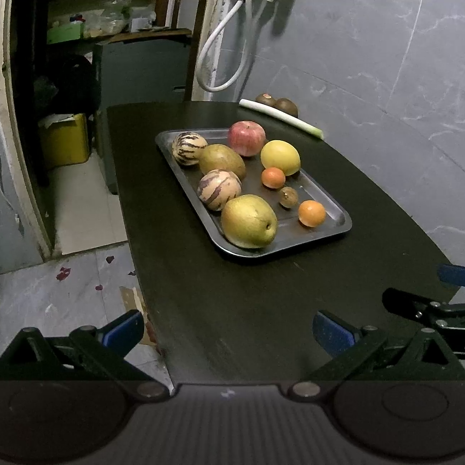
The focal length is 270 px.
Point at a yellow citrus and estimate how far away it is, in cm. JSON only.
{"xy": [280, 157], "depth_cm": 37.2}
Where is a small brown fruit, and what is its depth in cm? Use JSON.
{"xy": [288, 197], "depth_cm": 33.4}
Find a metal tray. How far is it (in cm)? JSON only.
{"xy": [341, 229], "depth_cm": 32.2}
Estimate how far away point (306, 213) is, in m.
0.314
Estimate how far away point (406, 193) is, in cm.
42.5
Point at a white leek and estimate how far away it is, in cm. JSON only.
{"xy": [280, 117], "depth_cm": 61.3}
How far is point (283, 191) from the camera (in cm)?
33.9
